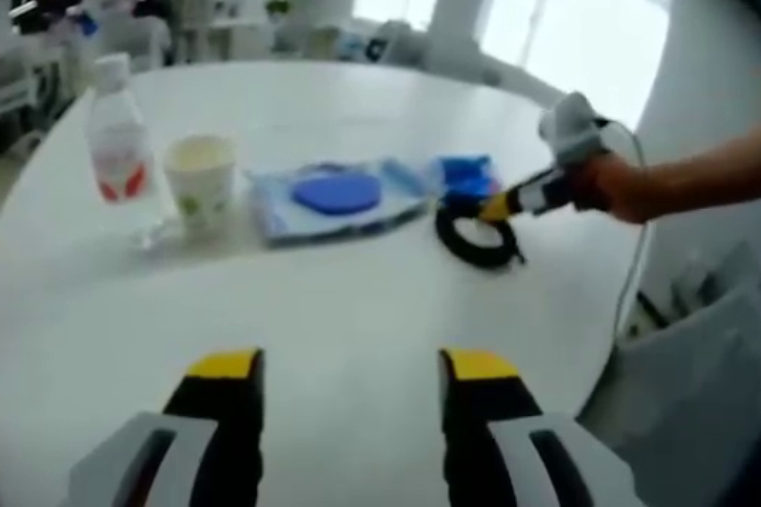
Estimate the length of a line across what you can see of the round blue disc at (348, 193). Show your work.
True size ≈ 9.8 cm
Edge pixels: (293, 193), (381, 193)
Size in pixels = 381 - 293 = 88 px
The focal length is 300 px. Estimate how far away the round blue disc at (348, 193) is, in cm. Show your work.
Depth = focal length × true size / size in pixels = 300 × 9.8 / 88 = 33.4 cm
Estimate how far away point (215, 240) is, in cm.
26.1
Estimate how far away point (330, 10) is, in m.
4.077
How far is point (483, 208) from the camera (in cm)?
35.4
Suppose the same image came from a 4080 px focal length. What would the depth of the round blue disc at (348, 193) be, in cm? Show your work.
Depth = focal length × true size / size in pixels = 4080 × 9.8 / 88 = 454.4 cm
